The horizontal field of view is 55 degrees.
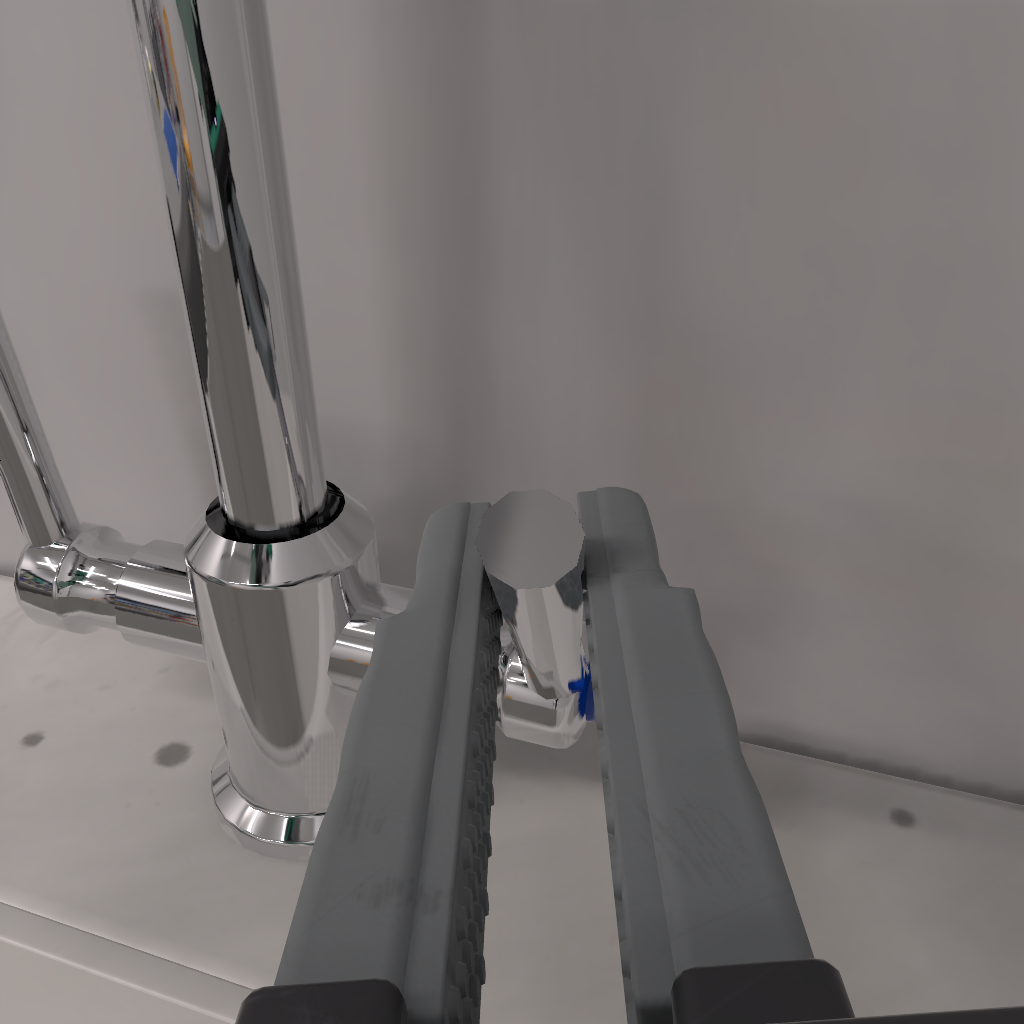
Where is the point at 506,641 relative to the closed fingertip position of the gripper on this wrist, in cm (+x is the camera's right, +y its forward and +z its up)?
(-0.6, 3.6, -2.2)

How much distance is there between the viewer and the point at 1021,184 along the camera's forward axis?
7.25 inches

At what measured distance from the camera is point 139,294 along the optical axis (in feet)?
0.873

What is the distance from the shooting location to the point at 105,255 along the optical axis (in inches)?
10.37

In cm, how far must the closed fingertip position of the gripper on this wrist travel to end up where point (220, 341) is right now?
7.1

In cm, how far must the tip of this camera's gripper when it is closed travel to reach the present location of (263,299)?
6.8

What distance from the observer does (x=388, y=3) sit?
206mm

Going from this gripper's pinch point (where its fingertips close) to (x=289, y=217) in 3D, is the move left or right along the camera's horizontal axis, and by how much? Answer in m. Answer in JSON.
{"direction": "left", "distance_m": 0.046}

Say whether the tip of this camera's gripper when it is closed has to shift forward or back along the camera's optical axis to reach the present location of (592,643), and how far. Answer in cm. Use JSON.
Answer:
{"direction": "back", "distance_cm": 4.3}

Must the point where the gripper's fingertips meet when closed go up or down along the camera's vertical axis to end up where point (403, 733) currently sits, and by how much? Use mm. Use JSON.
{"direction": "down", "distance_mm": 19}

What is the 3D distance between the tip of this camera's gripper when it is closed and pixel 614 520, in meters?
0.022

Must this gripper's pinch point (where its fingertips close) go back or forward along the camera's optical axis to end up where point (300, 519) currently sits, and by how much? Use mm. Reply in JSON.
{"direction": "forward", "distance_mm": 36}

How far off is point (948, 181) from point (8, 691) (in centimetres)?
27.7

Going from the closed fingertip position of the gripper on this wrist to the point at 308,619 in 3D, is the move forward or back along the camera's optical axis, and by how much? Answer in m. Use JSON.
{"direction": "forward", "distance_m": 0.037}

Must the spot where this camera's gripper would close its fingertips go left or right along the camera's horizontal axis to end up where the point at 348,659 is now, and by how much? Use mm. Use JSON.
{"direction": "left", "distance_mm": 40}

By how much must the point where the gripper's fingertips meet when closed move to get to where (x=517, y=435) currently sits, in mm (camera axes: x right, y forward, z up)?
(-3, 80, 24)

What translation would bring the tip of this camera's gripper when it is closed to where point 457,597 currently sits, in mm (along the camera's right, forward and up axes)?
(-12, -34, -7)

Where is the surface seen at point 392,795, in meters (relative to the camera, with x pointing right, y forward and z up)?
(-0.012, 0.097, -0.028)

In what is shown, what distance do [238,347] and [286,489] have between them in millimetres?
32

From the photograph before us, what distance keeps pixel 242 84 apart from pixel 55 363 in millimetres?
159
